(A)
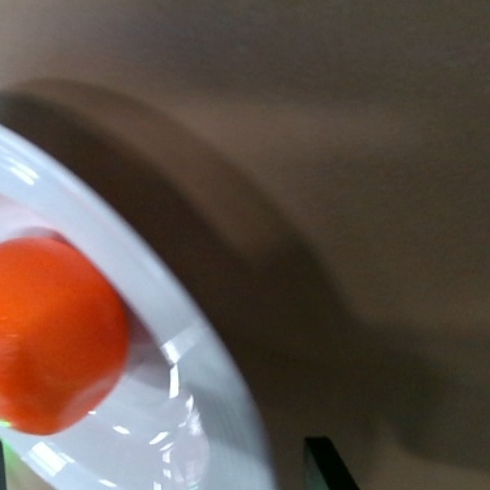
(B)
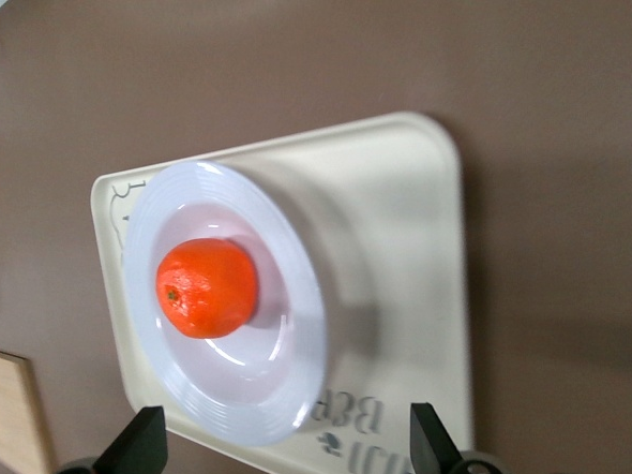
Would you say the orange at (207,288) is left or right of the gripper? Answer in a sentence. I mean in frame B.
To grasp the orange at (207,288), the jaws have to slide left.
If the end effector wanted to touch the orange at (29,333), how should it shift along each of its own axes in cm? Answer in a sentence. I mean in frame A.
To touch the orange at (29,333), the robot must shift its gripper 3.9cm to the left, 3.8cm up and 0.1cm back.
